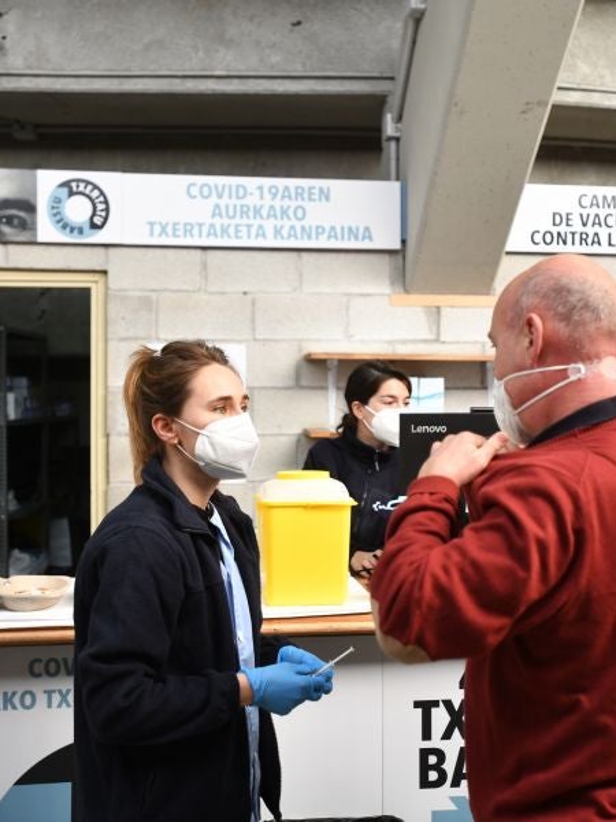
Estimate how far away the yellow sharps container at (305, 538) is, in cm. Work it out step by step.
Endpoints: (305, 470), (305, 606)
True size ≈ 32.9 cm
Size in the image = 606 − 470 = 136 px
Focal length ≈ 890 px
Distance from the camera = focal length × true size ÷ size in the image = 890 × 32.9 ÷ 136 = 215.3 cm
